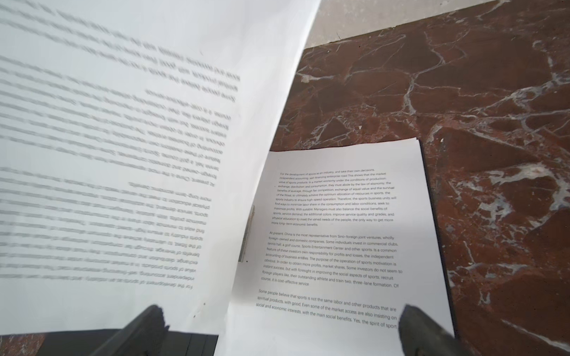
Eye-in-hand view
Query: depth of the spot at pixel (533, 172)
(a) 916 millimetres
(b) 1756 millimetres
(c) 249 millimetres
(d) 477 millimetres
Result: c
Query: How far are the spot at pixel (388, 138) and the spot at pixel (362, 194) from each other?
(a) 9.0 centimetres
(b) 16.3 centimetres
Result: a
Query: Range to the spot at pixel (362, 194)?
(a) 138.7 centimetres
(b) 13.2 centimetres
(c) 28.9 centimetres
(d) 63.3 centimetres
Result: c
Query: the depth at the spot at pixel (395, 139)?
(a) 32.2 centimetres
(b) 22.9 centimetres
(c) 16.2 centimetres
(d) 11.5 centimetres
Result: a
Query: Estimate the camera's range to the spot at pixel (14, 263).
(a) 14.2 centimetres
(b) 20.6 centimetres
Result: a
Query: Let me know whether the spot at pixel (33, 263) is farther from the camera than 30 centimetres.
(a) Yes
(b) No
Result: b
